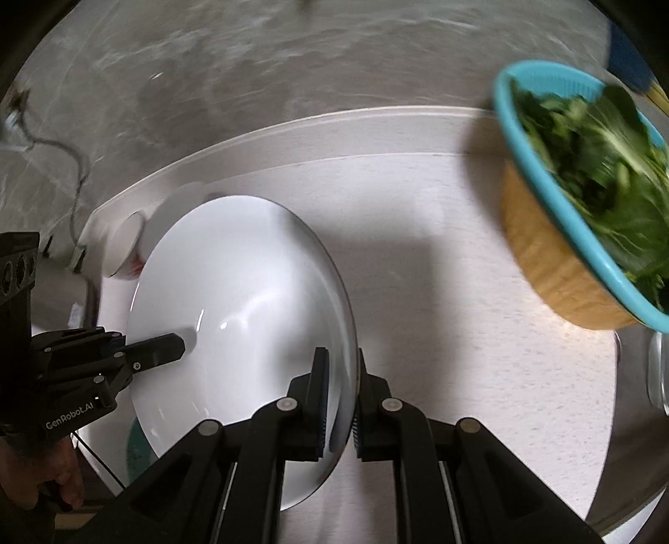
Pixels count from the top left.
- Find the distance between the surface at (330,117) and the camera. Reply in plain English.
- The camera's distance to the surface at (330,117) comes out to 254 millimeters.
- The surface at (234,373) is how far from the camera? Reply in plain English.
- From where the picture was taken, the surface at (234,373) is about 185 millimeters away.
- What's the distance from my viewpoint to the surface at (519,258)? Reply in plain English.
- The surface at (519,258) appears at a camera distance of 190 millimeters.
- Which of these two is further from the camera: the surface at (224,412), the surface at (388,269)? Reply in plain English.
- Measured from the camera, the farther of the surface at (224,412) and the surface at (388,269) is the surface at (388,269).
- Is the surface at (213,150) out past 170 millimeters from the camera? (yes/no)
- yes
